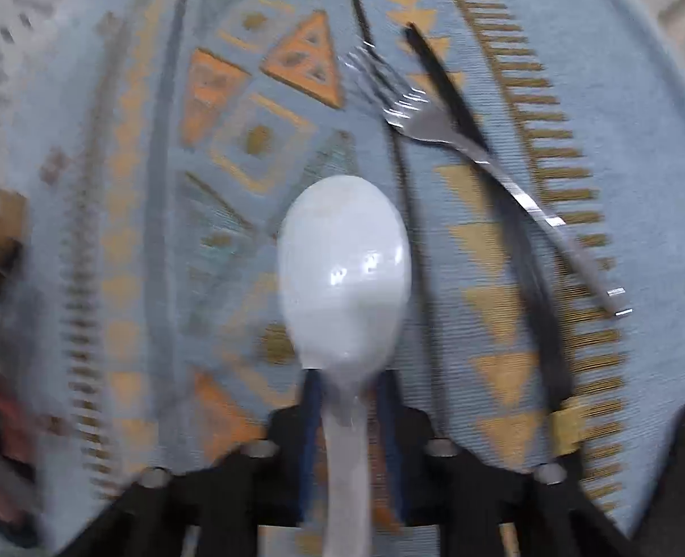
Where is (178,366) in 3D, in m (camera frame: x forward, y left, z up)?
(0.154, 0.080, -0.043)

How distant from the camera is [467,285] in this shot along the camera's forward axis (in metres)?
0.132

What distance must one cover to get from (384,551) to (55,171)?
338 millimetres

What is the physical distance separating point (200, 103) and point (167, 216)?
70 mm

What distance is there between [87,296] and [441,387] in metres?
0.205

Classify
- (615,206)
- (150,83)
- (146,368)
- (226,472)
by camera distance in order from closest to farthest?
(226,472), (615,206), (146,368), (150,83)

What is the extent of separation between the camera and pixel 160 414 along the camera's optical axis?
154 mm

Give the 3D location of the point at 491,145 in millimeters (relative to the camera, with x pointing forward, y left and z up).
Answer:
(136, -65, 59)

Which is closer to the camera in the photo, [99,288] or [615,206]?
[615,206]

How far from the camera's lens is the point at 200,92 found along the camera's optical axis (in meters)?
0.175

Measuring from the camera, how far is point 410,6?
0.508 feet

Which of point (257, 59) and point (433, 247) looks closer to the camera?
point (433, 247)

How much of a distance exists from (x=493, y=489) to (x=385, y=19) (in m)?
0.215

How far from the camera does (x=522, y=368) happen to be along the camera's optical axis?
0.123m

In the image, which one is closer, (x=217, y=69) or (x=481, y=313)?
(x=481, y=313)

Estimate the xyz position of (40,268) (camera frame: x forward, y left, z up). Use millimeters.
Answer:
(192, 228, 11)

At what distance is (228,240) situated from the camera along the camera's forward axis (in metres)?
0.157

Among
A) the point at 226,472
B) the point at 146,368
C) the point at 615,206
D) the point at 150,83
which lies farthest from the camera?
the point at 150,83

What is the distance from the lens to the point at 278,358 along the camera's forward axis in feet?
0.475

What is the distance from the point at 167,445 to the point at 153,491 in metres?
0.111

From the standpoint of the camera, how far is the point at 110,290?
17.0cm

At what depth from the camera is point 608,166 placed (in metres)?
0.123

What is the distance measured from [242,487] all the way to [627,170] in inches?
7.64
